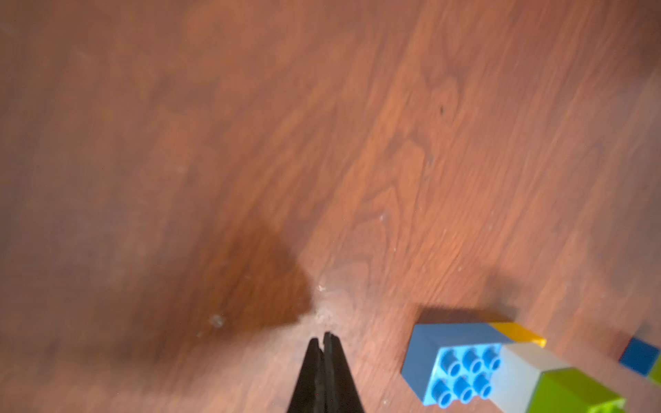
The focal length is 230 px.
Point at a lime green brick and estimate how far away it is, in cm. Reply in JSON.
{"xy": [568, 392], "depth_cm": 10.8}
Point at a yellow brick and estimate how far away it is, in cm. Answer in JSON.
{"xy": [513, 330], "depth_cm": 15.2}
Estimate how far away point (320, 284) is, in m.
0.105
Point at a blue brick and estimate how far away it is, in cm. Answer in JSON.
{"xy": [453, 359], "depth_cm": 11.8}
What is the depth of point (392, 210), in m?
0.111
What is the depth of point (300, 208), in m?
0.095
